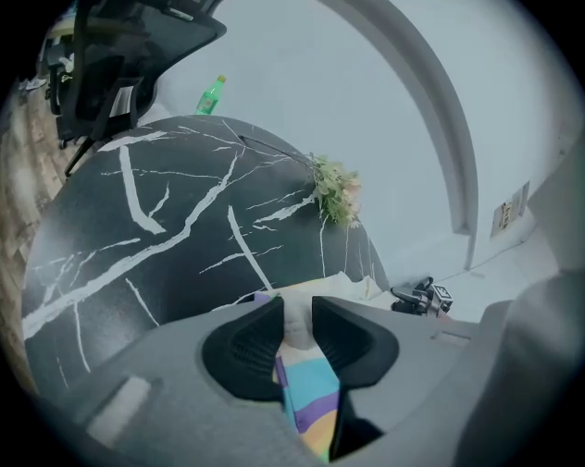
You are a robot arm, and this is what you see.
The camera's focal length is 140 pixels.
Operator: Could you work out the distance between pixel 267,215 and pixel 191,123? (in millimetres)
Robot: Approx. 173 millimetres.
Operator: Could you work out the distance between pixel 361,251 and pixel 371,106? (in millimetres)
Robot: Approx. 696 millimetres.
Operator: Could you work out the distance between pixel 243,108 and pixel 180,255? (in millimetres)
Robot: Approx. 850 millimetres.
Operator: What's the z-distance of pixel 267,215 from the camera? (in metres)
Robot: Approx. 0.172 metres.
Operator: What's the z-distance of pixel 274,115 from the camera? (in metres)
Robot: Approx. 0.580 metres.
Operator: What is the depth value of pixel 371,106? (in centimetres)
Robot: Approx. 47.5 centimetres.
